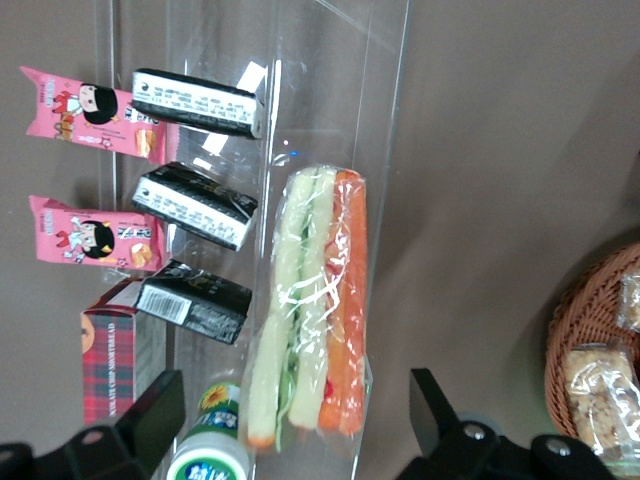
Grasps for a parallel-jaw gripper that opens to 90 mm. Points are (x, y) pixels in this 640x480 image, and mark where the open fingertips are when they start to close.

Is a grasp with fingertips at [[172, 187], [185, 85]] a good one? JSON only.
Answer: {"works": false, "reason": "finger_hits_object"}

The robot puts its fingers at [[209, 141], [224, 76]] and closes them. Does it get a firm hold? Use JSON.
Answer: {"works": true}

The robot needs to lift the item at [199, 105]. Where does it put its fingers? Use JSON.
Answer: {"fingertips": [[202, 146], [216, 67]]}

